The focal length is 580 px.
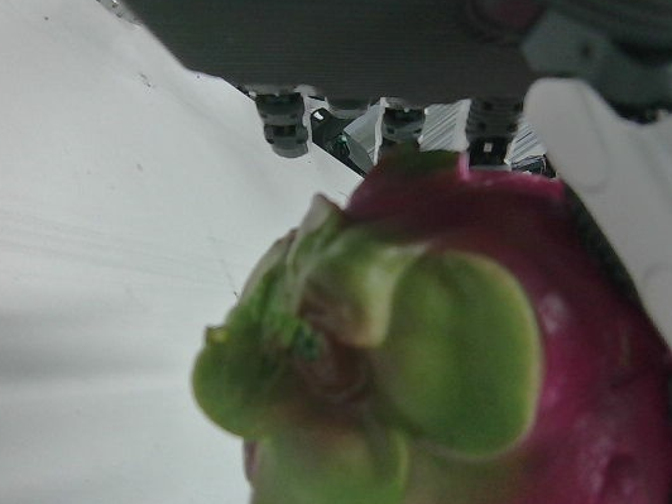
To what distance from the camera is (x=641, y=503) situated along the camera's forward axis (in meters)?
0.088

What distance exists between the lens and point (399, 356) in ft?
0.318

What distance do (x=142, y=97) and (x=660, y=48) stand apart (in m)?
0.606

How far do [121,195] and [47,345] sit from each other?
17.6 cm

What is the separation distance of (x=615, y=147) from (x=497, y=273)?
0.088 feet

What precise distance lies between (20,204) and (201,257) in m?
0.176

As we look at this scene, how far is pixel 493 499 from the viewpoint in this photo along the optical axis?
90 millimetres

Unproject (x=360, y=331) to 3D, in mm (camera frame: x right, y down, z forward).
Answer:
(4, 14, 100)

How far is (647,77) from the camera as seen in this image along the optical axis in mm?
69

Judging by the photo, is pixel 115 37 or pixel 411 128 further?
pixel 115 37

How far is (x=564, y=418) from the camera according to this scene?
0.089m

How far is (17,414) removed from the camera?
0.290m

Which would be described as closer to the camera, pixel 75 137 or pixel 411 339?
pixel 411 339

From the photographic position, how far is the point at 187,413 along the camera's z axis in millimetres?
395

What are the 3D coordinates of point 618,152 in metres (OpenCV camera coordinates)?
(0.036, -0.013, 0.074)

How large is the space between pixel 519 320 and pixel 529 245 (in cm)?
1.4

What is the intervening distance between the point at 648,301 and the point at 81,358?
33.1 cm

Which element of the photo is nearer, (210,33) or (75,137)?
(210,33)

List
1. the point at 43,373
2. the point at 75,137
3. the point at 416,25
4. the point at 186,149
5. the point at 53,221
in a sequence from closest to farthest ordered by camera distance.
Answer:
the point at 416,25, the point at 43,373, the point at 53,221, the point at 75,137, the point at 186,149

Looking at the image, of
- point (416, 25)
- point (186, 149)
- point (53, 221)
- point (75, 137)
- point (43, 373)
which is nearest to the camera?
point (416, 25)

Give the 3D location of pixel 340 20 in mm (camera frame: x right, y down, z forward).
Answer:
(1, -34, 85)

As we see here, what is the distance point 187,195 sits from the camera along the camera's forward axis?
0.571 meters

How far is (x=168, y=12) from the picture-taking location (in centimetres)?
8.7
